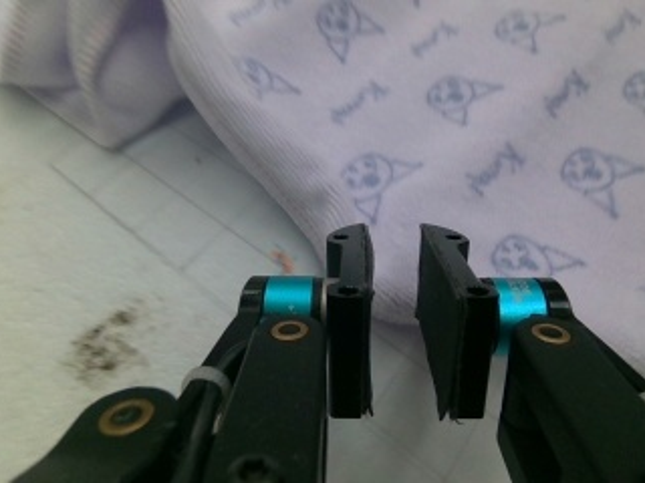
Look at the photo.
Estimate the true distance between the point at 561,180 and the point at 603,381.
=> 113mm.
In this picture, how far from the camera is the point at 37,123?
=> 175mm.
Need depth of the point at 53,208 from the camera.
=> 154mm.
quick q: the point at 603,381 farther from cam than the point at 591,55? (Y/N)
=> N.
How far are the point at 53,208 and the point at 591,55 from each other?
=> 223mm.
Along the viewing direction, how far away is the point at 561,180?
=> 151mm.
